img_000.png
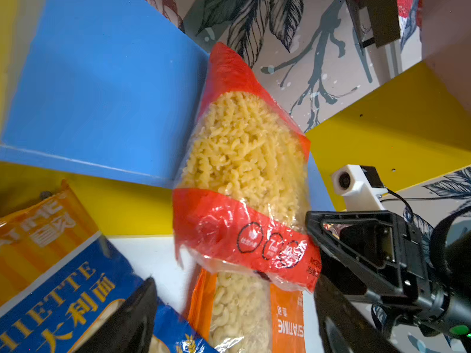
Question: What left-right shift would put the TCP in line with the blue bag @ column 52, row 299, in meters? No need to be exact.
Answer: 0.12 left

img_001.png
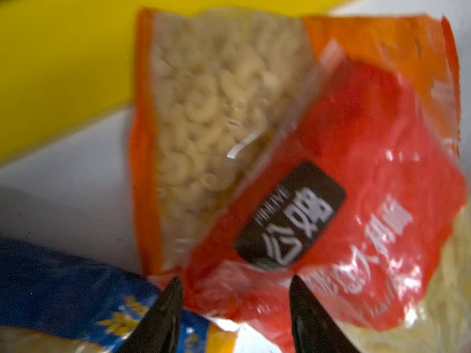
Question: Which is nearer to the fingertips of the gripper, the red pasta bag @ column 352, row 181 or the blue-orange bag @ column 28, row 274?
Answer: red pasta bag

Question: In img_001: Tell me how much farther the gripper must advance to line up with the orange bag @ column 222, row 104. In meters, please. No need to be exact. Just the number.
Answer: 0.07

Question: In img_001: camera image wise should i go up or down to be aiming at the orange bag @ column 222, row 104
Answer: up

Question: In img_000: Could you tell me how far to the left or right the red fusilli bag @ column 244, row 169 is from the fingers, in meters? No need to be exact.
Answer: 0.01 right

